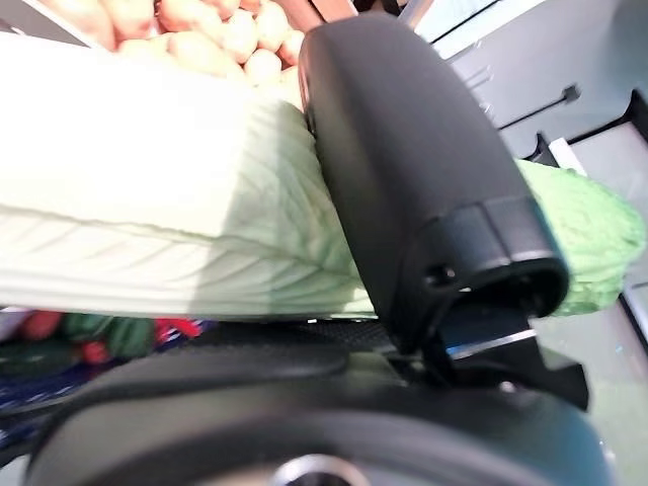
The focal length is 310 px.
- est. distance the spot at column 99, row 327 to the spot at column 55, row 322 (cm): 5.7
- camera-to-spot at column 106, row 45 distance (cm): 30.9
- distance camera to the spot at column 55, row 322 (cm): 44.7
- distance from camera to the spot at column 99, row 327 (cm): 47.4
